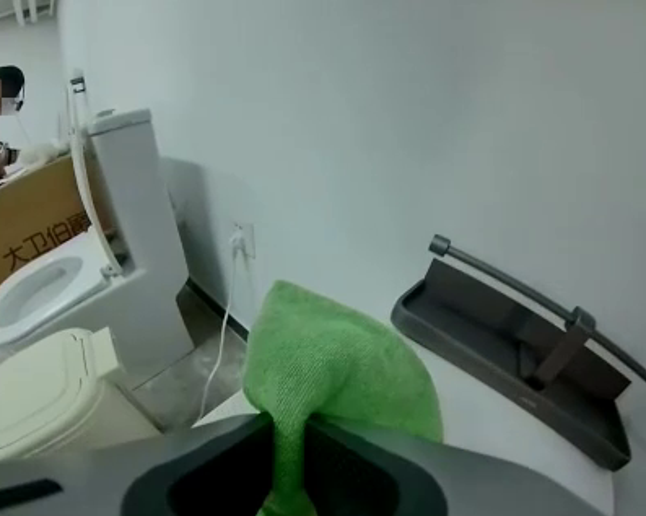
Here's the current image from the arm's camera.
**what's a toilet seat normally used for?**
It's for sitting on while using the toilet.

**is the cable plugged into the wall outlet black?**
No, the cable going to the wall outlet is white.

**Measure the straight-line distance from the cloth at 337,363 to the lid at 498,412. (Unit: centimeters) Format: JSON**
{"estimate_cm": 16.8}

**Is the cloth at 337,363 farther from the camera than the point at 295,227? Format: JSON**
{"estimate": false}

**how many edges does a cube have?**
A cube has 12 edges.

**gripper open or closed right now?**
It's closed on a green cloth, pinching it between the fingers.

